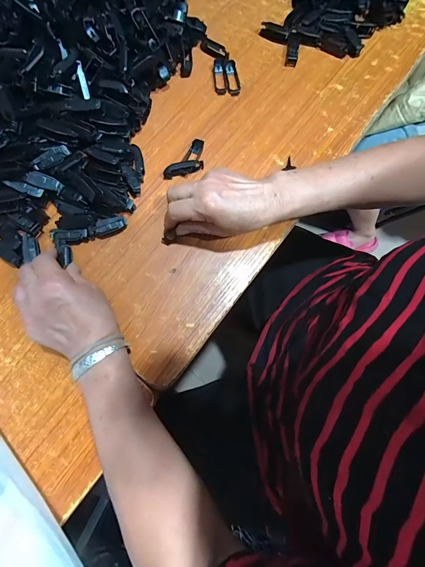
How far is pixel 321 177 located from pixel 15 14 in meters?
0.44

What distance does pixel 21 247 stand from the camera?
34.6 cm

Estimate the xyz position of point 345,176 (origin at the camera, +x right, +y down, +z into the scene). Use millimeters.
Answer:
(144, -118, 311)

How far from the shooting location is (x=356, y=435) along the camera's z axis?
0.22m

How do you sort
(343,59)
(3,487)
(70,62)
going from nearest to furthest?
(3,487) < (70,62) < (343,59)

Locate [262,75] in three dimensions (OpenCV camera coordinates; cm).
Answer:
(7.7, -32.3, 42.1)

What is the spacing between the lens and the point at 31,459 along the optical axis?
0.32m

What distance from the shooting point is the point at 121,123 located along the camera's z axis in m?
0.36

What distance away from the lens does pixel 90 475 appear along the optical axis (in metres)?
0.33

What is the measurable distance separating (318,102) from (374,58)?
11.6cm

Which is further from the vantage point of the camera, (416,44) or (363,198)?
(416,44)

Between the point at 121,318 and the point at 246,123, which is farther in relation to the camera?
the point at 246,123

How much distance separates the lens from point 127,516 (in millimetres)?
253

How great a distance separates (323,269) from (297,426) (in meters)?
0.27

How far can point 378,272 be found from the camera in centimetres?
27.2

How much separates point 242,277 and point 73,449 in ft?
0.90

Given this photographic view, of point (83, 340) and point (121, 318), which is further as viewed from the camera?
point (121, 318)

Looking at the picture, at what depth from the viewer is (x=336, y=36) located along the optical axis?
414 millimetres

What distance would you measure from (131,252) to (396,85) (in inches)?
17.83

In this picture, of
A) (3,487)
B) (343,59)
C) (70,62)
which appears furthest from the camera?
(343,59)

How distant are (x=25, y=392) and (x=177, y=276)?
0.22 m

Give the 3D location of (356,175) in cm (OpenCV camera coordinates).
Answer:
(15.5, -11.8, 31.0)

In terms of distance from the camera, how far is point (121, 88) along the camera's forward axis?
35.2cm
